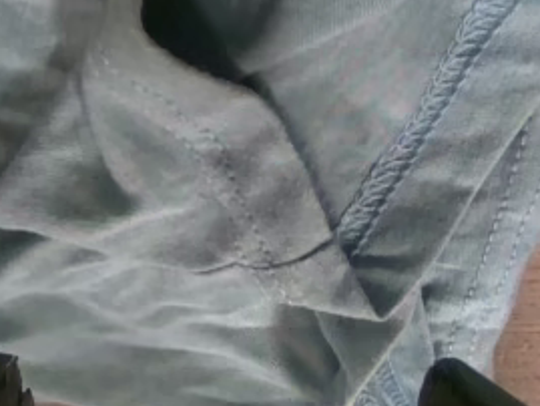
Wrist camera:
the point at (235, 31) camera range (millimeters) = 123
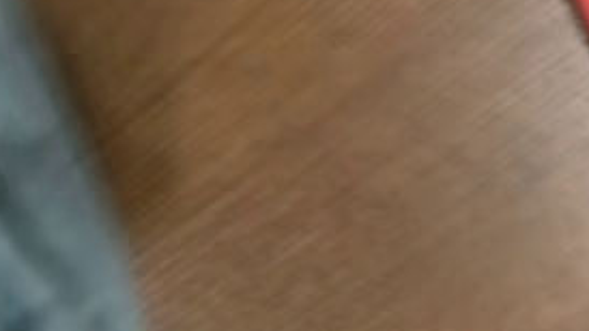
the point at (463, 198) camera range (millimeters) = 172
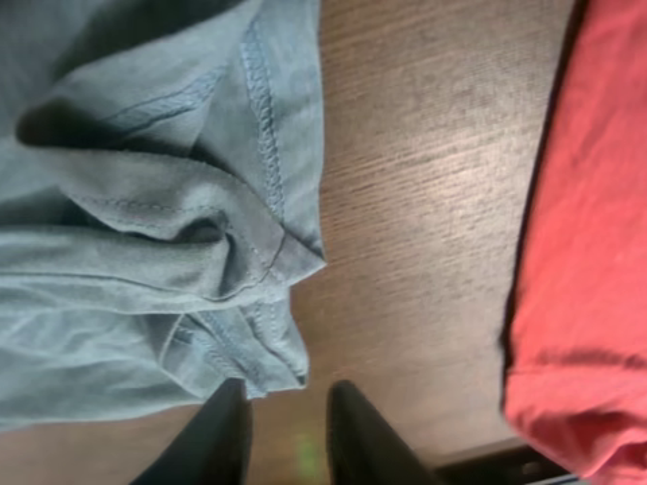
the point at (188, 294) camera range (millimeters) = 149
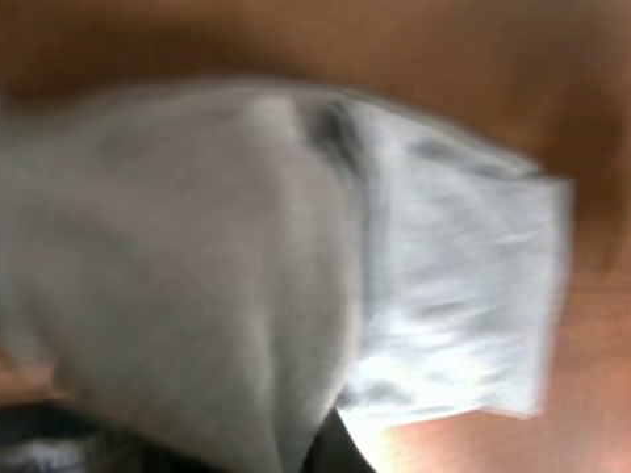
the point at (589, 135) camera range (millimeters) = 380
